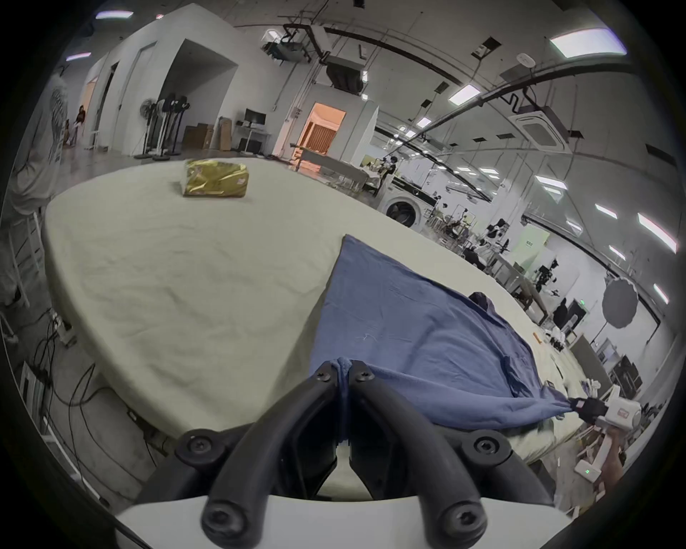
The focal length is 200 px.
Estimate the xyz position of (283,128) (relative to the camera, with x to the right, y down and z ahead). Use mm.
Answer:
(-1909, -4669, 5193)

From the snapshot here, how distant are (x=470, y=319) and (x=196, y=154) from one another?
190.86 inches

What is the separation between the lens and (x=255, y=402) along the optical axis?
13.8 cm

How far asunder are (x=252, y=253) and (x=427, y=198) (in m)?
2.244

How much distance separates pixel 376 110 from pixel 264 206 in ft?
24.392

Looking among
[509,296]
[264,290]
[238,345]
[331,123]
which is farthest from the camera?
[331,123]

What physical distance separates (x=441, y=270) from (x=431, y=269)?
3.56 inches

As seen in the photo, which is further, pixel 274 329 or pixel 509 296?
pixel 509 296

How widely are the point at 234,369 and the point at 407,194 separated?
7.520 feet

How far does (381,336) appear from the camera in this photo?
0.275 m

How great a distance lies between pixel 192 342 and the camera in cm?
14.6

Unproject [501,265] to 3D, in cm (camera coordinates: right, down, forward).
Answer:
(488.7, -30.4, 501.1)

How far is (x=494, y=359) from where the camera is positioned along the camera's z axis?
35.3 cm

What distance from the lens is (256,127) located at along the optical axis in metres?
4.448

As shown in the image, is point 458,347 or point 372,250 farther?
point 372,250

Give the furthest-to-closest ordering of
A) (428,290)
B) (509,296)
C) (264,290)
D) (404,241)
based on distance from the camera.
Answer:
(509,296) → (404,241) → (428,290) → (264,290)

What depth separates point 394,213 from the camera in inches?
89.11

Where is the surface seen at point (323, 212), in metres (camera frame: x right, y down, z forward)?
(-0.062, -0.196, 0.616)

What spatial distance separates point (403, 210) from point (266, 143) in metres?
5.529

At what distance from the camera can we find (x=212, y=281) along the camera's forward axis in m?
0.213

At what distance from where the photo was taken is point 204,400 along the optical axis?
0.385ft

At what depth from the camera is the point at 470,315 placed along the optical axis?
459 millimetres

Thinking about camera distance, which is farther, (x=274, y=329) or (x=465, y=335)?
(x=465, y=335)
